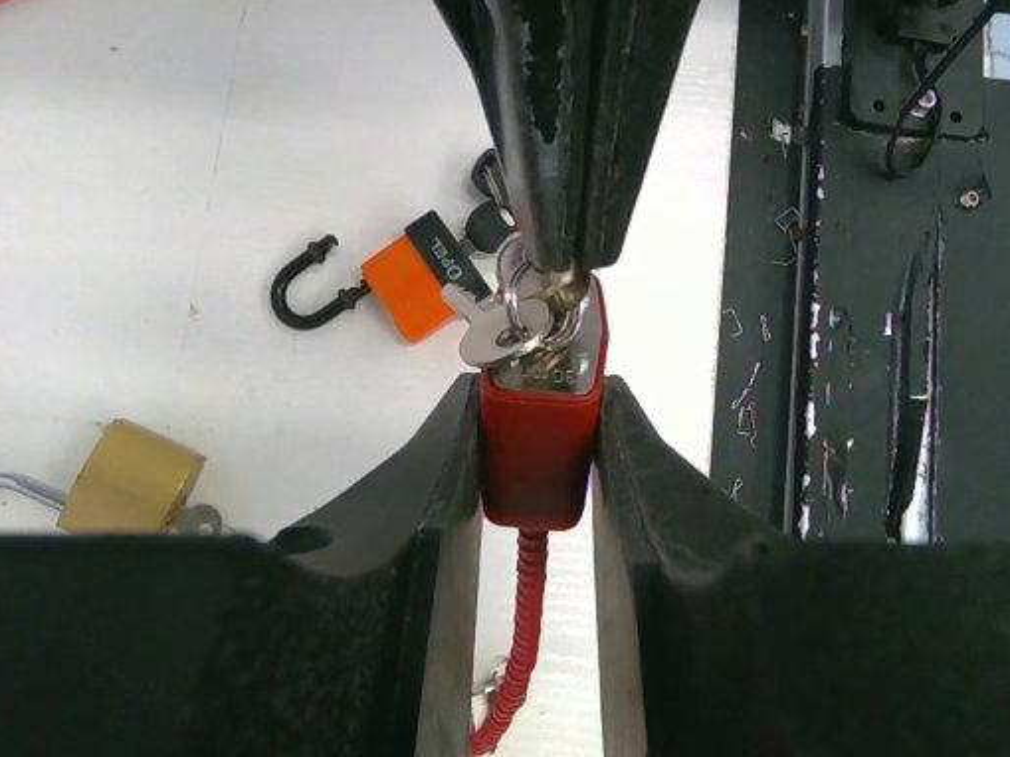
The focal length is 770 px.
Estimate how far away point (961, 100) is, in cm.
37.8
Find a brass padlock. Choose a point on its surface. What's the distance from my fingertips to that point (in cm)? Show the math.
Where the fingertips would meet: pixel (537, 388), depth ≈ 14.9 cm
Brass padlock: pixel (137, 480), depth ≈ 31.1 cm
Forward = object depth − fingertip depth = 31.1 − 14.9 = 16.2 cm
Right of the fingertips ≈ -16.7 cm
Down from the fingertips ≈ 5.8 cm
Total distance = √(forward² + right² + down²) = √(16.2² + (-16.7)² + 5.8²) = 24.0 cm
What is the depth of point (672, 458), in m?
0.100
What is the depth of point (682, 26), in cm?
7.8
